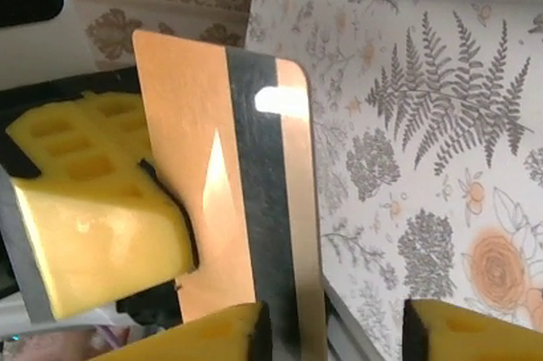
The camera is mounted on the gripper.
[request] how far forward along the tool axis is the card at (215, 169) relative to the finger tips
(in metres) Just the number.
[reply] 0.013
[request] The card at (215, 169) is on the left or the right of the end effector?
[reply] left
